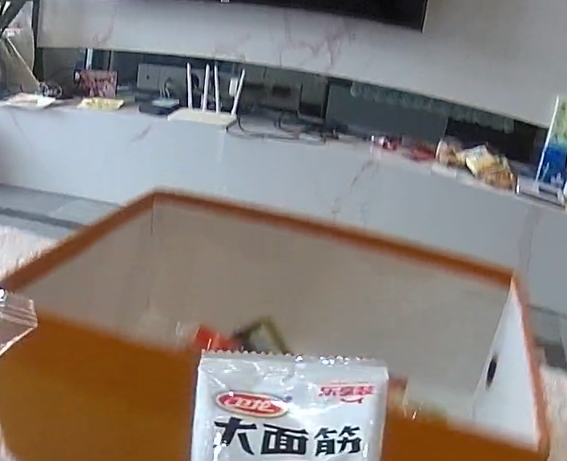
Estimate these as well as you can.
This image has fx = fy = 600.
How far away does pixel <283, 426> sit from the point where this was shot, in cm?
14.8 cm

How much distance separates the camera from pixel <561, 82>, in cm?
165.0 cm

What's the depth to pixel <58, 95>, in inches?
80.2 in

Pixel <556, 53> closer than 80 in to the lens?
Yes

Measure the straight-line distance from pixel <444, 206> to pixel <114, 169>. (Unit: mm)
1019 mm

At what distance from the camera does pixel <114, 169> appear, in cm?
188.4 cm

